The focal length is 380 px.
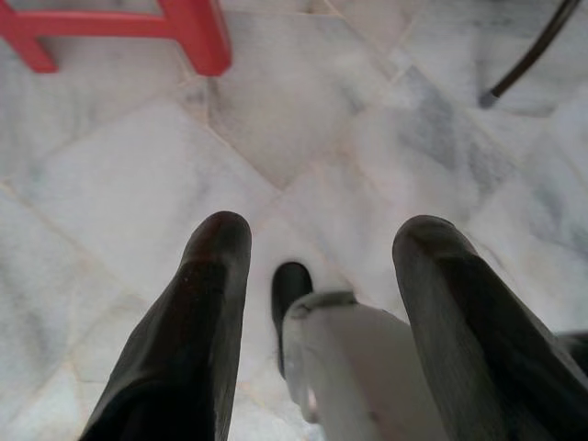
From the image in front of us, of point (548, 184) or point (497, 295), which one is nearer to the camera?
point (497, 295)

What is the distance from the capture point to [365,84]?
653mm

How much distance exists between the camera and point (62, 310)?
0.585 m

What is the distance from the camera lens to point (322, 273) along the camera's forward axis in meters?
0.619

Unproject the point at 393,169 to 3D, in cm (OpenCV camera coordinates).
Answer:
(16.6, -9.1, 64.5)

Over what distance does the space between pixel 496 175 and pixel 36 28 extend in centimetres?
75.3

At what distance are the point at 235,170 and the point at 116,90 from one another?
235mm

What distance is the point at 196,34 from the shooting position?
0.521m

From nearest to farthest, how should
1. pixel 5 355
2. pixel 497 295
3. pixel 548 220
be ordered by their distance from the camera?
pixel 497 295 < pixel 5 355 < pixel 548 220

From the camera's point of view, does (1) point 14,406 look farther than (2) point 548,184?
No

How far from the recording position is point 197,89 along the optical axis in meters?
0.621

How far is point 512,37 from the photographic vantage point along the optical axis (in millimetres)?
689

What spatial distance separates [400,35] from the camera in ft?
2.184

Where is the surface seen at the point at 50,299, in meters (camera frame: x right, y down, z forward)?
(-0.390, 0.121, 0.584)

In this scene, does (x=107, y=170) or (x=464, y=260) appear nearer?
(x=464, y=260)

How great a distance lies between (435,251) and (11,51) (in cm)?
76.3

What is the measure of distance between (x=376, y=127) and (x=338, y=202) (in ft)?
0.491

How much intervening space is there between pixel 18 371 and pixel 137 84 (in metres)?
0.489

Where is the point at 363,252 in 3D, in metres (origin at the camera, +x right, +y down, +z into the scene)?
(0.111, 0.051, 0.628)

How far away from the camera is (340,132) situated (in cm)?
64.1

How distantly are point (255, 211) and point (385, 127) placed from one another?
269 mm

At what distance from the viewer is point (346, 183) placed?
63.6cm

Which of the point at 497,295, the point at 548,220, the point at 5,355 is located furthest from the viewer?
the point at 548,220
